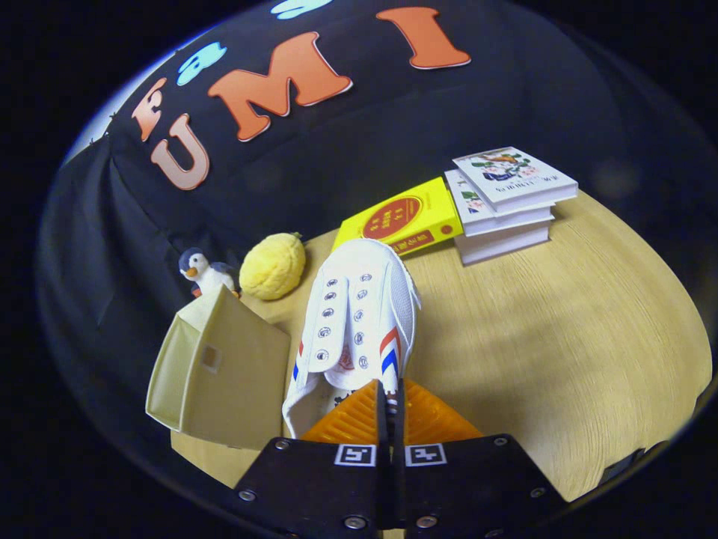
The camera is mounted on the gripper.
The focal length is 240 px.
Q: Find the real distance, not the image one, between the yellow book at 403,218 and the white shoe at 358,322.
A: 32.2 cm.
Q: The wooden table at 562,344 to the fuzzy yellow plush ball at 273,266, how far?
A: 52.2 cm.
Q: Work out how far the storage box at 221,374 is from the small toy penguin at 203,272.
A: 46.2 cm.
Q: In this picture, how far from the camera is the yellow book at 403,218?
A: 43.2 cm.
